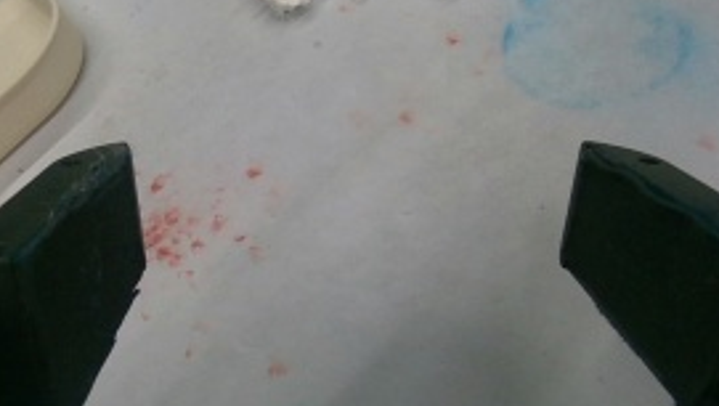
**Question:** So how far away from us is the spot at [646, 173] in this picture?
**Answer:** 0.084 meters.

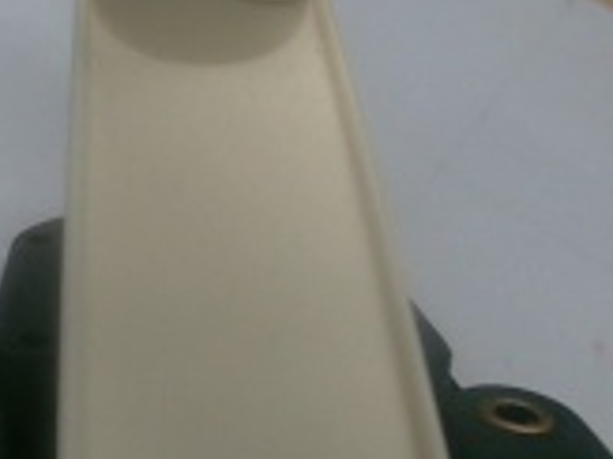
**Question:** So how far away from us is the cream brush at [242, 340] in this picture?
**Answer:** 0.079 meters.

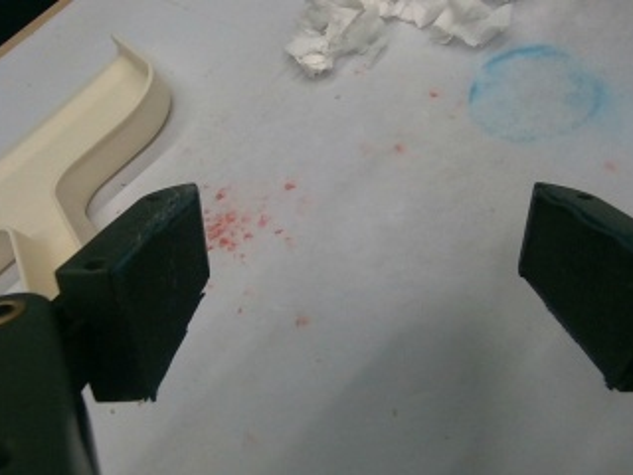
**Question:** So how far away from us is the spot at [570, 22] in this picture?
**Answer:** 0.162 meters.

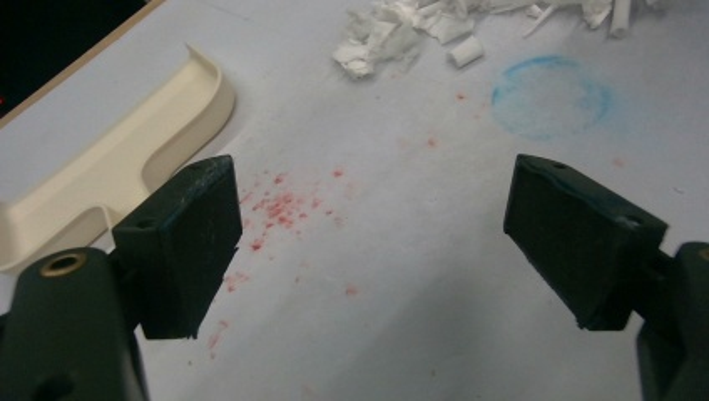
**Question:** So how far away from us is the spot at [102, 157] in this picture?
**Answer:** 0.249 meters.

